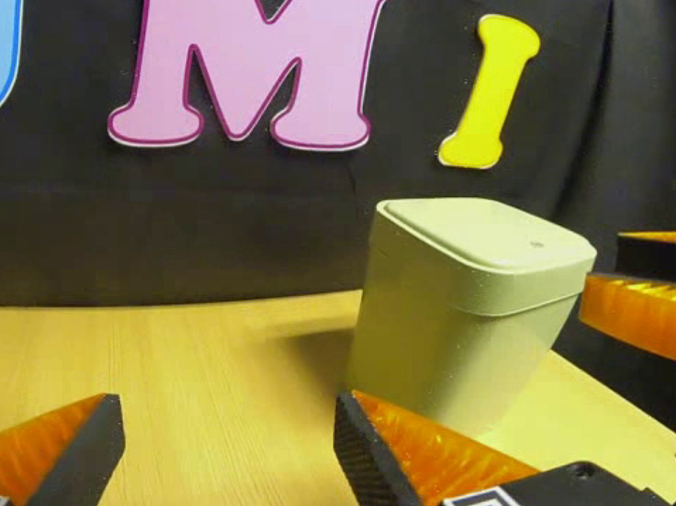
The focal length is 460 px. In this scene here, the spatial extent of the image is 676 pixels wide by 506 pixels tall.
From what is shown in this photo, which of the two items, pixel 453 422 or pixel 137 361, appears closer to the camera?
pixel 453 422

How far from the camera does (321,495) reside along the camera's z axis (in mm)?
409

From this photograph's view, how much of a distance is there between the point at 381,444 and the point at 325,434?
41.6 cm

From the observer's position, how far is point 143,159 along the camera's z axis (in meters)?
0.494

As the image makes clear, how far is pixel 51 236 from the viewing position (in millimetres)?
508

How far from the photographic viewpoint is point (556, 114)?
2.486 feet

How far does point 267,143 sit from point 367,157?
0.146 meters

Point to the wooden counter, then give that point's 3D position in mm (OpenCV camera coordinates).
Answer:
(192, 472), at (-133, 267, 406)

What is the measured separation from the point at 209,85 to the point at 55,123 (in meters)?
0.186

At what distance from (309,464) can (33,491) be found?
0.425 metres

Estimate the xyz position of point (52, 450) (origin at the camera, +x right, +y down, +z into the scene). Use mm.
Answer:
(-73, 66, 96)

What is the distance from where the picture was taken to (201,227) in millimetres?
597

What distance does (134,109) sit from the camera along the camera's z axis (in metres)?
0.443

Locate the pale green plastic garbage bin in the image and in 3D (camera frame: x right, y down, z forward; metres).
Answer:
(463,309), at (0.109, 0.056, 0.376)

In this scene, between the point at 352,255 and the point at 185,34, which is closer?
the point at 185,34

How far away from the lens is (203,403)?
0.506 m

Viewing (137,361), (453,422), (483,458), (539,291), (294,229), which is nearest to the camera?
(483,458)

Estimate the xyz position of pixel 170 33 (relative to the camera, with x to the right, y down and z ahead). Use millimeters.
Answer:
(-170, -269, 407)

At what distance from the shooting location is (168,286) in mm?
644
